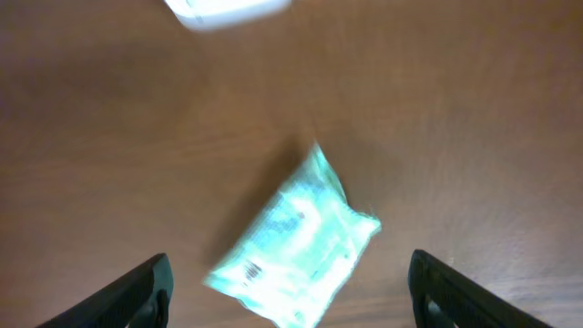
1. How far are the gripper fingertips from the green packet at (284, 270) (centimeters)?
12.1cm
